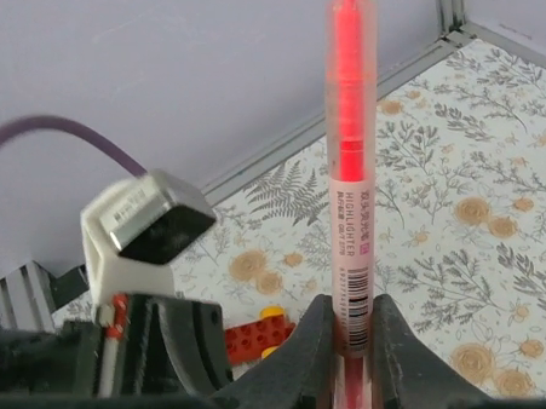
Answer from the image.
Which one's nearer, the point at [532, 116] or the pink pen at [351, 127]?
The pink pen at [351, 127] is the nearer one.
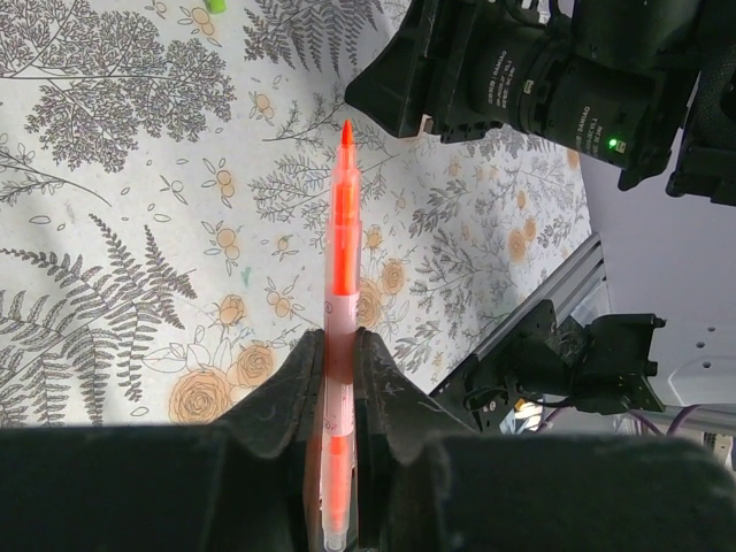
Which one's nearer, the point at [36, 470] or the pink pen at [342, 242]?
The point at [36, 470] is the nearer one.
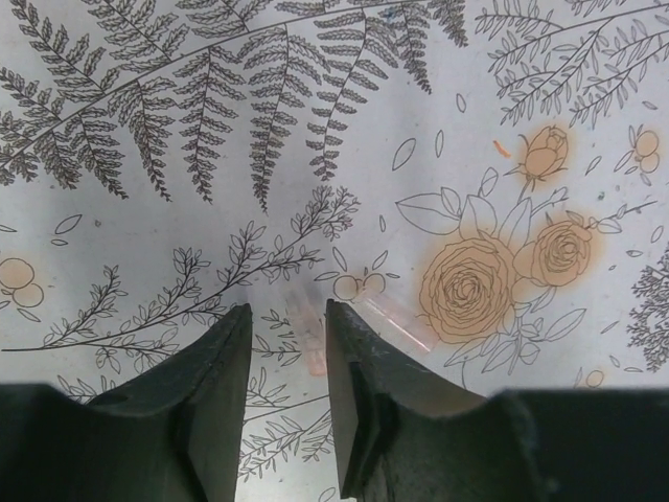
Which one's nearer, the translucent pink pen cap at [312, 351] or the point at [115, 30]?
The point at [115, 30] is the nearer one.
